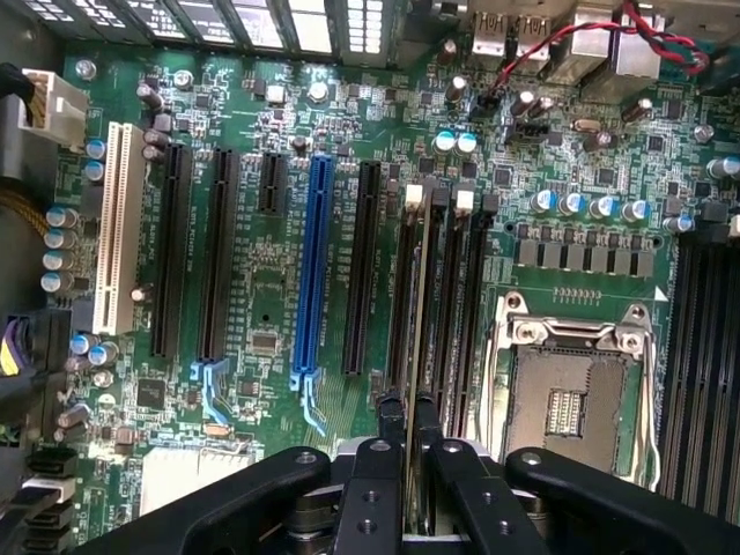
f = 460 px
Query: Tell which is farther away: the surface at (190, 518) or the surface at (113, 421).
Result: surface at (113, 421)
Query: Camera distance of the processor socket seen at (568, 394), in inches? Number only.
Result: 7.9
Query: Which sits further from the lens, the surface at (328, 445) or the surface at (229, 504)?
Result: surface at (328, 445)
